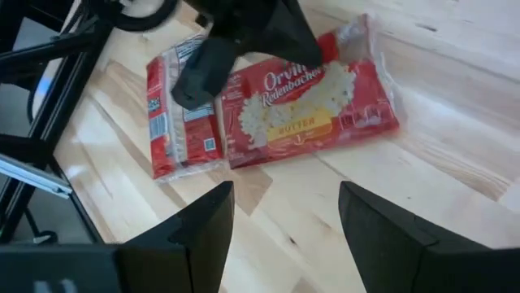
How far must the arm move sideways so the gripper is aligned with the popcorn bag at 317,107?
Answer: Should be 4cm to the right.
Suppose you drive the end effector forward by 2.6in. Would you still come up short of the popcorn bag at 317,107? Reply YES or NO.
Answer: YES
